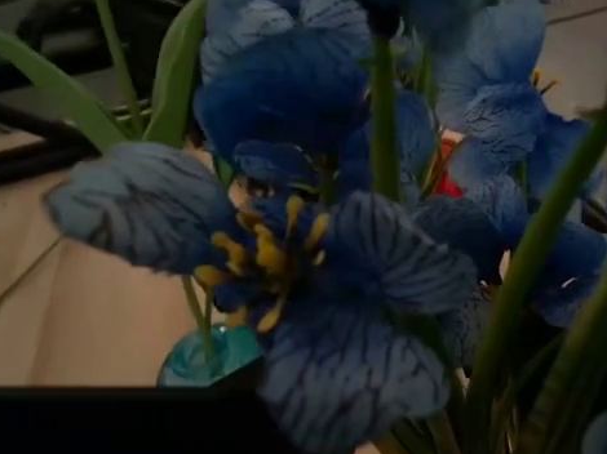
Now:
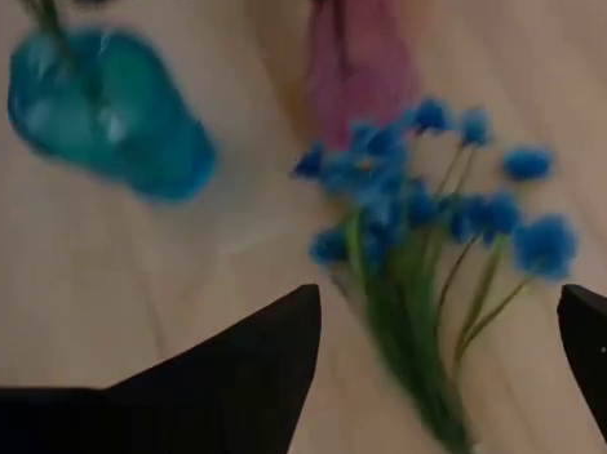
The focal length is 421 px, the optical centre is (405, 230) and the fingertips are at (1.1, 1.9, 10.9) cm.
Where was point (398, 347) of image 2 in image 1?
out of view
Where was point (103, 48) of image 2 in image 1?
[226, 331]
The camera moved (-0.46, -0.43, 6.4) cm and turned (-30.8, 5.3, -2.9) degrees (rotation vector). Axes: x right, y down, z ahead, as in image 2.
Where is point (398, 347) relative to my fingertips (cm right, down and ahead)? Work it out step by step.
Same point in image 1: out of view, so can't triangulate
Estimated depth ≈ 23.0 cm
Right of the camera = (x − centre x) × depth ÷ focal length = (398 − 405) × 23.0 ÷ 421 = -0.4 cm
Down from the camera = (y − centre y) × depth ÷ focal length = (347 − 230) × 23.0 ÷ 421 = 6.4 cm
From the fingertips = (right, down, depth) − fingertips = (-0.4, 6.4, 23.0) − (1.1, 1.9, 10.9) = (-1.5, 4.5, 12.1) cm
Between the fingers? no
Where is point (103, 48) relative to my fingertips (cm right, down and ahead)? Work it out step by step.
Same point in image 1: (226, 331)
Lens distortion: small
Without the rotation = (226, 331) rotated by (30.8, -5.3, 2.9) degrees = (173, 87)
Parallax in x = 173 − 103 = 70 px
Pixels from centre = 173 − 405 = -232 px
Depth = (focal length × move right − pixels from centre × move ahead) ÷ parallax = (421 × (-0.46) − (-232) × 6.4) ÷ 70 = (-193.66 − (-1484.8)) ÷ 70 = 1291.14 ÷ 70 = 18.4 cm
Right of the camera ≈ -13.4 cm
Down from the camera ≈ -8.1 cm
From the fingertips = (right, down, depth) − fingertips = (-13.4, -8.1, 18.4) − (1.1, 1.9, 10.9) = (-14.5, -10.0, 7.5) cm
Between the fingers? no
